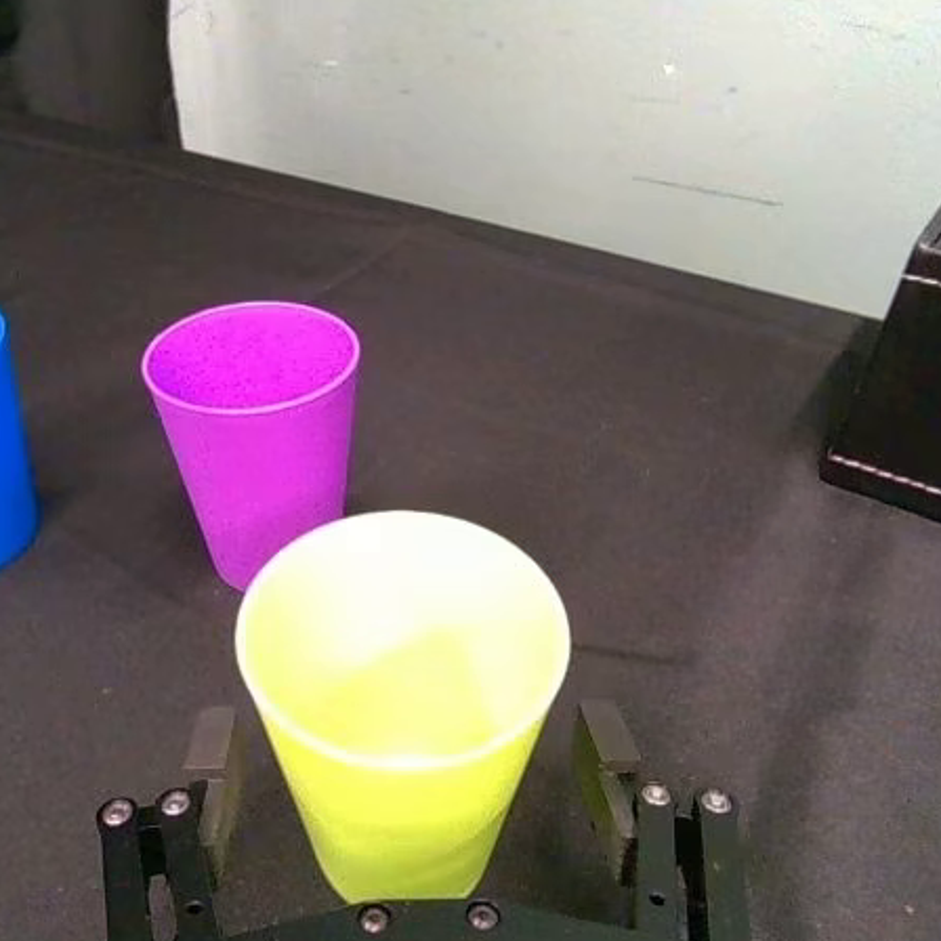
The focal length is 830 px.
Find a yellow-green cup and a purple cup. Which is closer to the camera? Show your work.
Yellow-green cup: pixel (404, 639), depth ≈ 19.9 cm
Purple cup: pixel (251, 383), depth ≈ 28.1 cm
Comparison: 19.9 < 28.1
Closer to the camera: yellow-green cup
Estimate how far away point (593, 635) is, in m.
0.26
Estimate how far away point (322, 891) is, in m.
0.20
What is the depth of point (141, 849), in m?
0.15
